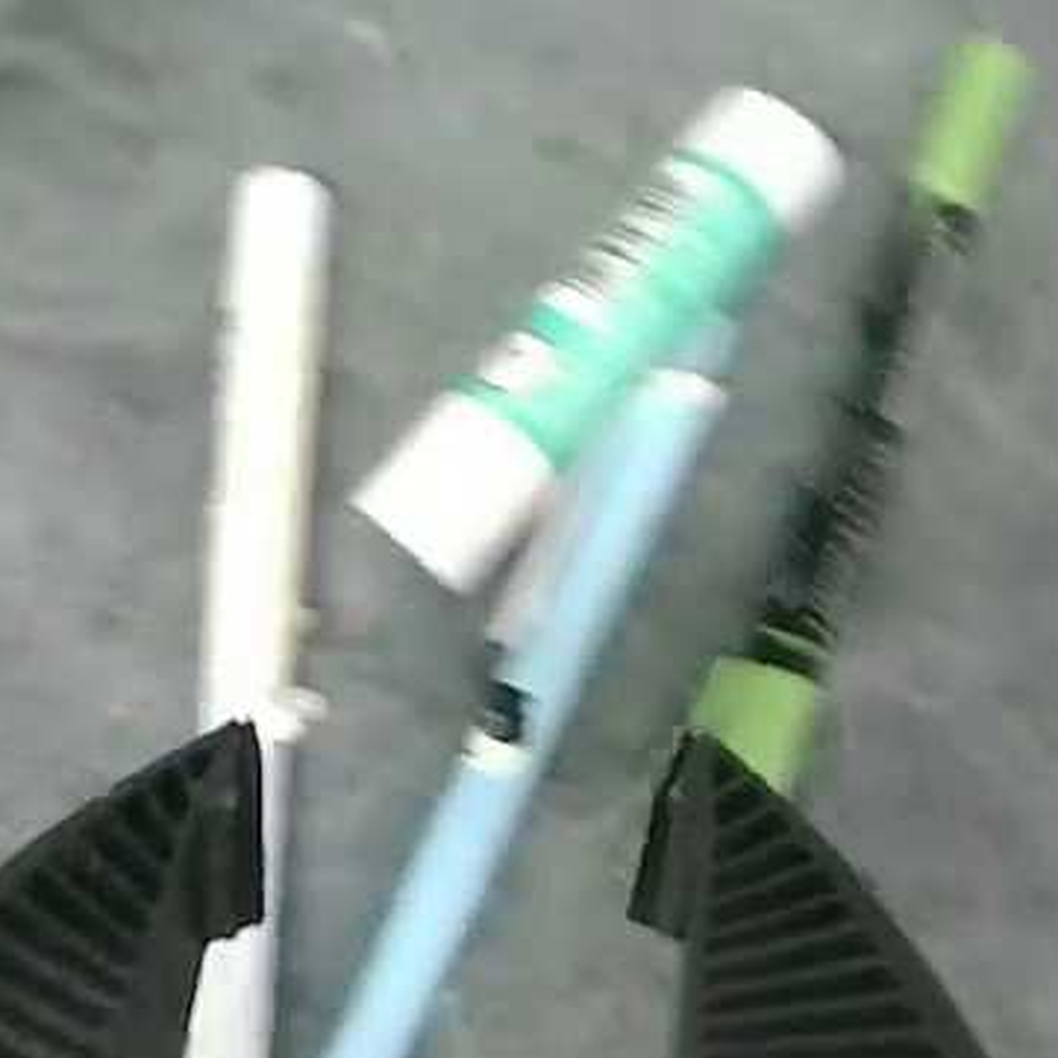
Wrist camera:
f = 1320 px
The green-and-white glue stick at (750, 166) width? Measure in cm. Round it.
Approximately 2 cm.
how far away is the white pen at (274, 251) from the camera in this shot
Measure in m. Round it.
It's 0.19 m away.
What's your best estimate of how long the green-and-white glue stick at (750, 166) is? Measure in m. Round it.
Maybe 0.08 m.
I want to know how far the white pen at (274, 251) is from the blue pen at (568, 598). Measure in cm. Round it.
Close to 7 cm.
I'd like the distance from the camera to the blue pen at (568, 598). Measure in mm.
About 197 mm from the camera.
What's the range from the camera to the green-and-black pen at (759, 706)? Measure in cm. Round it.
20 cm or so.
